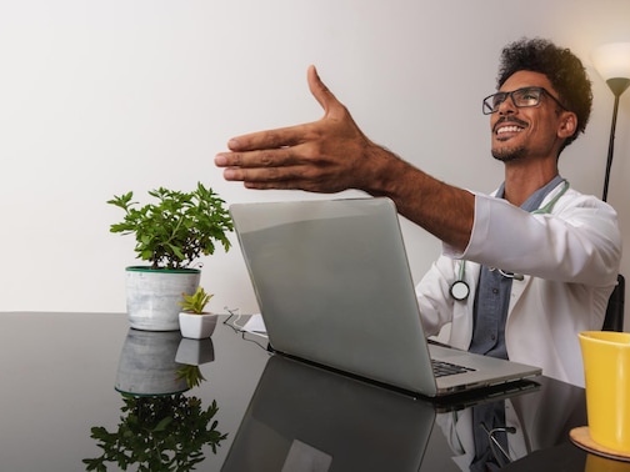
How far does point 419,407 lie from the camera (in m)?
0.64

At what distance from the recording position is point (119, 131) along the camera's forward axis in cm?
164

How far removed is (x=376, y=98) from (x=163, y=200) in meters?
1.00

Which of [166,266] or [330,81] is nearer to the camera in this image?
[166,266]

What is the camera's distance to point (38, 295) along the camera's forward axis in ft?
5.23

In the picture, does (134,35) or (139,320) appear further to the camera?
(134,35)

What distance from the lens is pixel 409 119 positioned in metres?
2.05

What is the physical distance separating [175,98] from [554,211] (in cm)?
102

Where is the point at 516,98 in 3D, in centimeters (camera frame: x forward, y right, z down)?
(170, 56, -38)

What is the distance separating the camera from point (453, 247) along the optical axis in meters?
0.85

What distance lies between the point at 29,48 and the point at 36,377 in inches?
44.5

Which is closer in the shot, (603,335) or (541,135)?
(603,335)

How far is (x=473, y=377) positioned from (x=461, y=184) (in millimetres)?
1480

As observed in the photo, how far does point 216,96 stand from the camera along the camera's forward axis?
1745mm

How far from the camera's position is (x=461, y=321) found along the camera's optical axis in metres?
1.51

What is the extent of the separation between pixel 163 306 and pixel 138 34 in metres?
0.86

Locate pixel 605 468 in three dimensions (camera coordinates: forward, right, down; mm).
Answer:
(453, 215, 172)

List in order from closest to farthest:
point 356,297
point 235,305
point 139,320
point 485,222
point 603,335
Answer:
point 603,335 → point 356,297 → point 485,222 → point 139,320 → point 235,305

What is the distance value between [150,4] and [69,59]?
0.84 feet

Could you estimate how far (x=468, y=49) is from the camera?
2141 millimetres

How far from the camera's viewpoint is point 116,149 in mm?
1636

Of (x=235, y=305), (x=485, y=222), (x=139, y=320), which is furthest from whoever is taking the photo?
(x=235, y=305)

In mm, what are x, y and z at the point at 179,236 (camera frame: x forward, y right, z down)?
(1164, -249, 1)
